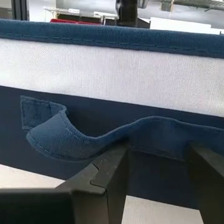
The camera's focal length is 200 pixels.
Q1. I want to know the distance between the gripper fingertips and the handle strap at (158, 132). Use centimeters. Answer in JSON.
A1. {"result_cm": 1.0}

